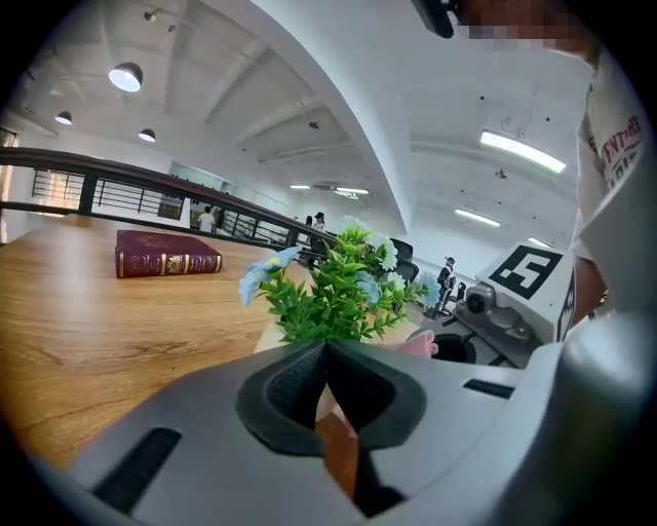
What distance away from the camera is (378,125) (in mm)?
1381

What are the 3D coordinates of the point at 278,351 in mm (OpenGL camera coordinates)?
(-27, -52, -83)

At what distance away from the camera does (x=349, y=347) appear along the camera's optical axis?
8.7cm

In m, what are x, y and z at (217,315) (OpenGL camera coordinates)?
(-0.160, -0.078, -0.197)

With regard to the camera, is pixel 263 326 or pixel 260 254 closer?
pixel 263 326

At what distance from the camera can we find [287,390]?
0.065 meters

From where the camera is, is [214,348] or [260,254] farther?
[260,254]

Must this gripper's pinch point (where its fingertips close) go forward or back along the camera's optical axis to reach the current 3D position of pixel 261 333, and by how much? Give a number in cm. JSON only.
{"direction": "forward", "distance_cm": 9.4}

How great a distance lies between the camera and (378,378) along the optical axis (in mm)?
60

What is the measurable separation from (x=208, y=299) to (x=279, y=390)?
0.780 ft

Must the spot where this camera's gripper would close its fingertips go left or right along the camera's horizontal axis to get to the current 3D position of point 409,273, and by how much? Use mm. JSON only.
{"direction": "right", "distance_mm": 700}

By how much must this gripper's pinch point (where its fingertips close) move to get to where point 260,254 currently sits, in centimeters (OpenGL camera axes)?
(-31.3, 9.7, -59.0)

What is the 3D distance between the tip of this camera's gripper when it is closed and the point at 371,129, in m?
1.949

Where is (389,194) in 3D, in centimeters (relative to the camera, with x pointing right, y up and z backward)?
(113.9, 121.4, -248.5)

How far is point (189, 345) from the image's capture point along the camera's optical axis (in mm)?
126

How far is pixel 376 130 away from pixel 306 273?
1822 millimetres

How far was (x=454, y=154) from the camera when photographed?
6.681ft

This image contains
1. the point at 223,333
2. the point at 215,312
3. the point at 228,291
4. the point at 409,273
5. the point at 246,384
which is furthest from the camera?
the point at 409,273

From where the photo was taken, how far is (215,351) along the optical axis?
0.450 ft

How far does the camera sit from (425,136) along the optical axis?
2115 mm

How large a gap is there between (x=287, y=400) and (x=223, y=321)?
0.181 meters

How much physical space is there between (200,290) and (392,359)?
307 mm

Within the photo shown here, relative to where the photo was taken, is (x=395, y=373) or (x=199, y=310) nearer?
(x=395, y=373)

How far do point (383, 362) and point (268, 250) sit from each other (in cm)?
89.2

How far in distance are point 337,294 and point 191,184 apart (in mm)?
837

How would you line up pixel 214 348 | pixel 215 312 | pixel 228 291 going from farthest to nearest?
pixel 228 291 → pixel 215 312 → pixel 214 348

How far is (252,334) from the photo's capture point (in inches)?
7.66
